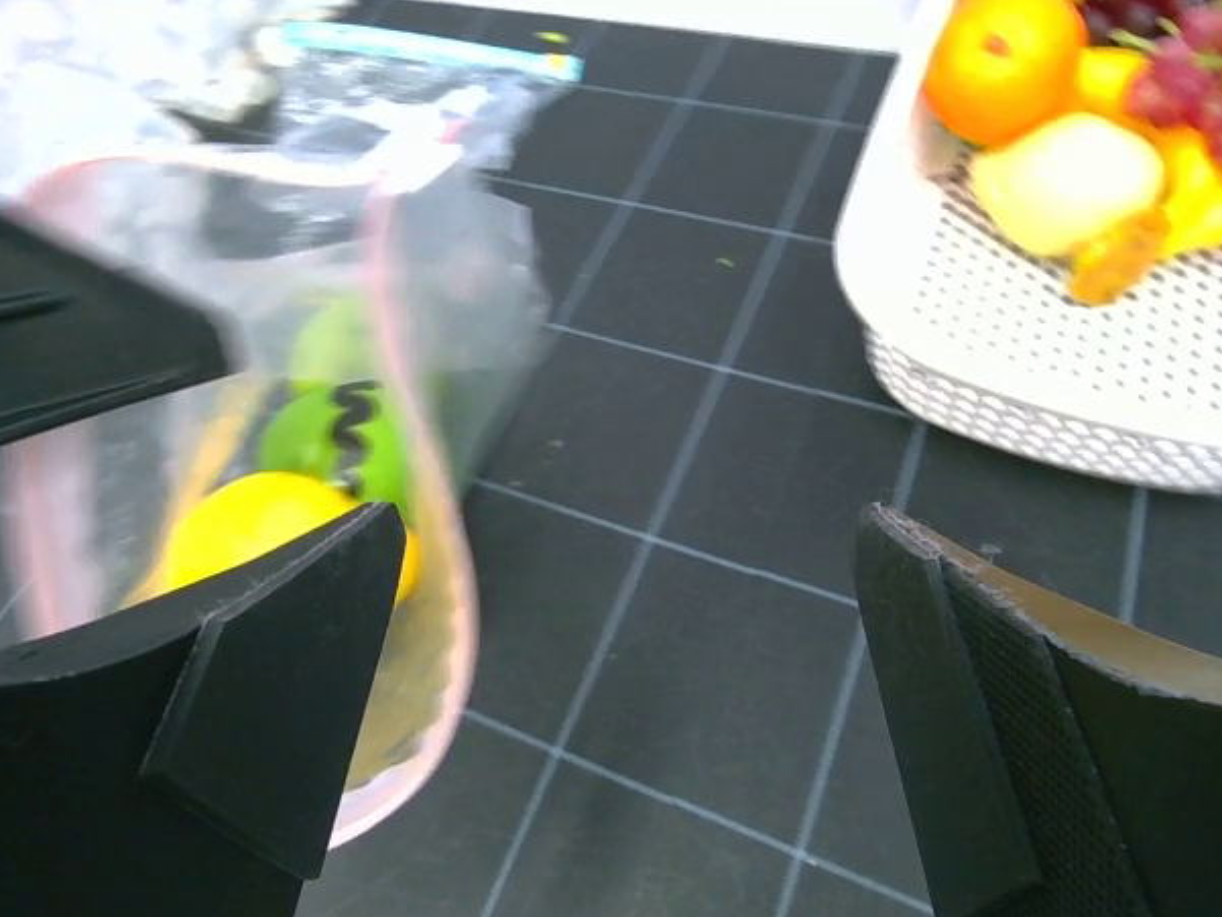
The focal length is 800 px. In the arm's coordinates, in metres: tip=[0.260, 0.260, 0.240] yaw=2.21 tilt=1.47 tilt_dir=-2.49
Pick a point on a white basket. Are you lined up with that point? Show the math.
White basket: at (1151, 387)
Going straight down, the gripper lands at: (715, 777)
Gap right in the picture ~ 0.229 m
Gap up in the picture ~ 0.174 m
Picture right, in the arm's axes = (cos(yaw), sin(yaw)) = (cos(2.21), sin(2.21)) = (-0.597, 0.803)
Picture up, in the arm's axes = (-sin(yaw), cos(yaw)) = (-0.803, -0.597)
Move = gap right * picture right + gap up * picture up = 0.229 * (-0.597, 0.803) + 0.174 * (-0.803, -0.597) = (-0.276, 0.080) m
Goal = tip + move = (0.260, 0.260) + (-0.276, 0.080) = (-0.016, 0.340) m
Length of the move = sqrt((-0.276)**2 + 0.080**2) = 0.287 m
Lined up (within 0.02 m)? 0.287 >= 0.02, so no
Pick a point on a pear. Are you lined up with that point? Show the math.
Pear: at (1078, 173)
Going straight down, the gripper lands at: (715, 777)
Gap right in the picture ~ 0.202 m
Gap up in the picture ~ 0.261 m
Picture right, in the arm's axes = (cos(yaw), sin(yaw)) = (cos(2.21), sin(2.21)) = (-0.597, 0.803)
Picture up, in the arm's axes = (-sin(yaw), cos(yaw)) = (-0.803, -0.597)
Move = gap right * picture right + gap up * picture up = 0.202 * (-0.597, 0.803) + 0.261 * (-0.803, -0.597) = (-0.330, 0.006) m
Goal = tip + move = (0.260, 0.260) + (-0.330, 0.006) = (-0.070, 0.266) m
Length of the move = sqrt((-0.330)**2 + 0.006**2) = 0.330 m
Lined up (within 0.02 m)? 0.330 >= 0.02, so no
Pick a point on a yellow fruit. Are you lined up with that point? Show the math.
Yellow fruit: at (265, 509)
Going straight down, the gripper lands at: (715, 777)
Gap right in the picture ~ -0.138 m
Gap up in the picture ~ 0.061 m
Picture right, in the arm's axes = (cos(yaw), sin(yaw)) = (cos(2.21), sin(2.21)) = (-0.597, 0.803)
Picture up, in the arm's axes = (-sin(yaw), cos(yaw)) = (-0.803, -0.597)
Move = gap right * picture right + gap up * picture up = -0.138 * (-0.597, 0.803) + 0.061 * (-0.803, -0.597) = (0.033, -0.147) m
Goal = tip + move = (0.260, 0.260) + (0.033, -0.147) = (0.293, 0.113) m
Length of the move = sqrt(0.033**2 + (-0.147)**2) = 0.151 m
Lined up (within 0.02 m)? 0.151 >= 0.02, so no
